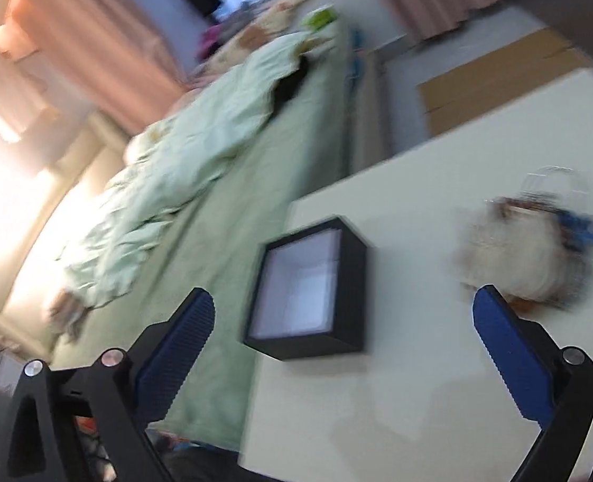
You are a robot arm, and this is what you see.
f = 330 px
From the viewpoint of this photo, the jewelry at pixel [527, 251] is 16.8 cm away.
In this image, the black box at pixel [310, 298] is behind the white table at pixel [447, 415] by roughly 12.7 cm.
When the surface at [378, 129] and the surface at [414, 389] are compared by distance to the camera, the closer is the surface at [414, 389].
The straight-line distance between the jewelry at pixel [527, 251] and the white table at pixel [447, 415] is 12.6 cm.
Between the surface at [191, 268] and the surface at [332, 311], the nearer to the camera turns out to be the surface at [332, 311].
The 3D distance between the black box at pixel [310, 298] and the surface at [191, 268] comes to 37.9 cm.
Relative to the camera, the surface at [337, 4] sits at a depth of 138.2 cm.
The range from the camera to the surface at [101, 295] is 102.9 cm.
